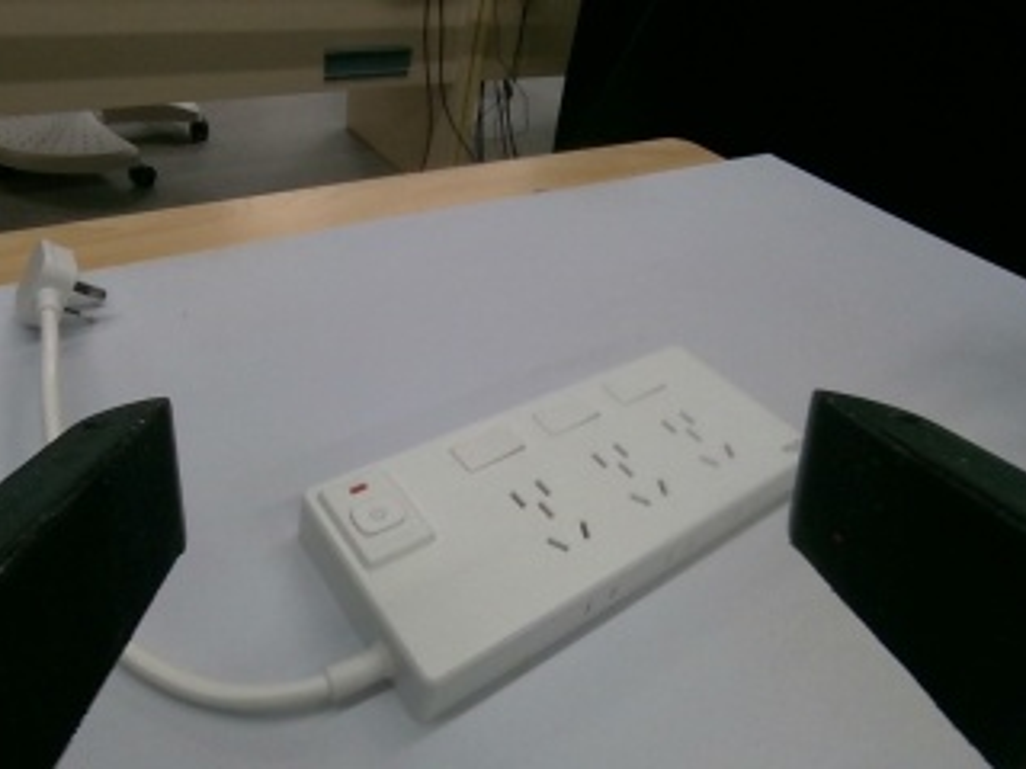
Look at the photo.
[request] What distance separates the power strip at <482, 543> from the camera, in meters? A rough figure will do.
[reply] The power strip at <482, 543> is at a depth of 0.25 m.
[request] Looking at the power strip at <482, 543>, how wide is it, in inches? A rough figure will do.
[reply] Measured across, the power strip at <482, 543> comes to 3 in.
